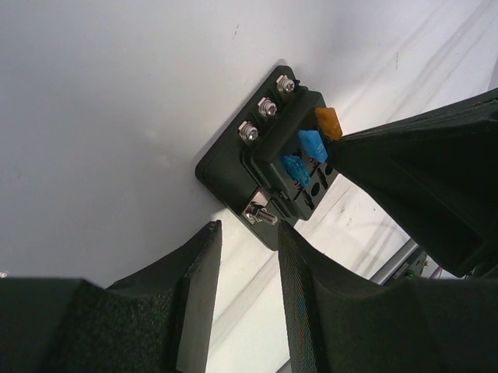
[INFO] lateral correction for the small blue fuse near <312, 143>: Right by 0.036 meters
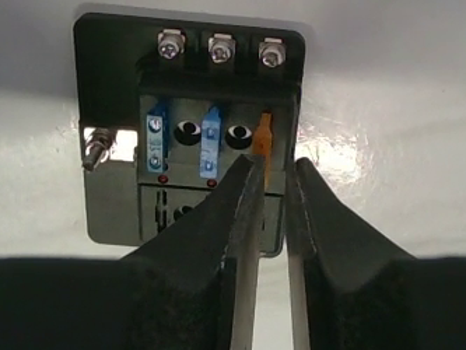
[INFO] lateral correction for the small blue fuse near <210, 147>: Left by 0.015 meters
